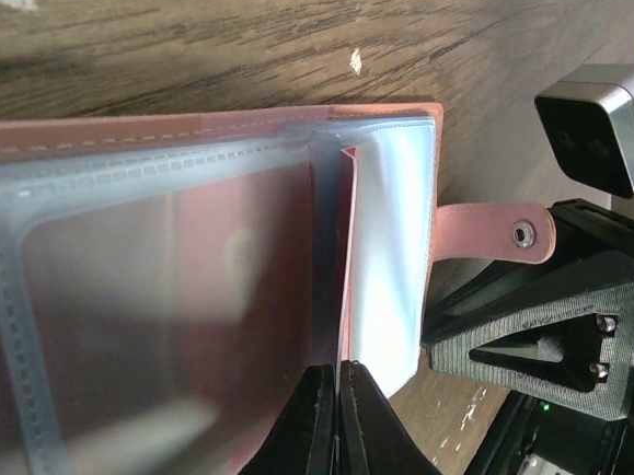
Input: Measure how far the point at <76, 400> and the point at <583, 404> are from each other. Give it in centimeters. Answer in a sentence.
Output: The Euclidean distance from the point at <76, 400> to the point at <583, 404> measures 17.5 centimeters.
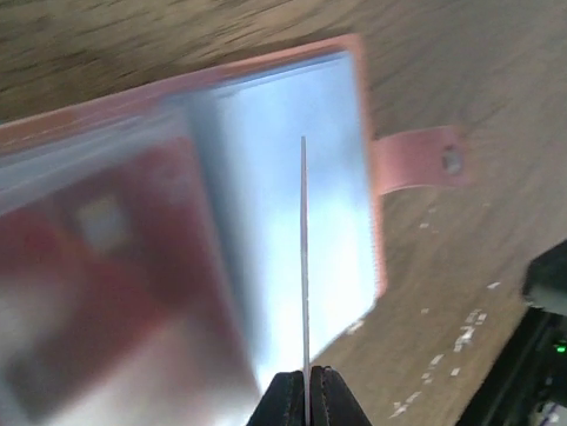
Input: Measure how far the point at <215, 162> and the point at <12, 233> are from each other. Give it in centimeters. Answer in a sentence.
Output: The Euclidean distance from the point at <215, 162> to the point at <12, 233> measures 4.7 centimeters.
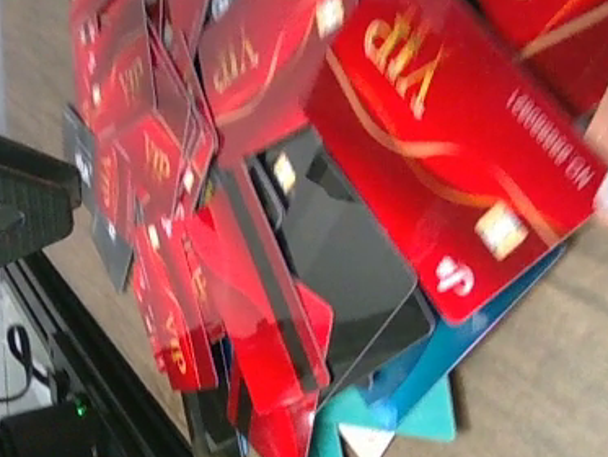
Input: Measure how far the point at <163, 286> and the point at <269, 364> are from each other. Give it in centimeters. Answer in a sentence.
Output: The Euclidean distance from the point at <163, 286> to the point at <269, 364> measures 9.0 centimeters.
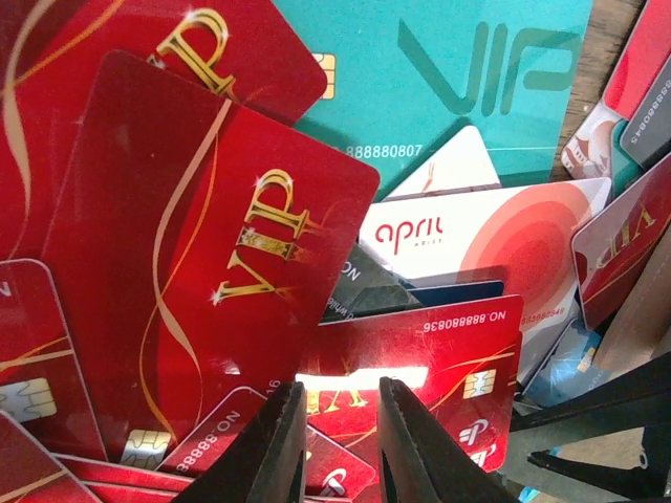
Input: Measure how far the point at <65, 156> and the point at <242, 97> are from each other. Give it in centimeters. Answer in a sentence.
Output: The Euclidean distance from the point at <65, 156> to the point at <242, 97> measures 3.1 centimeters.
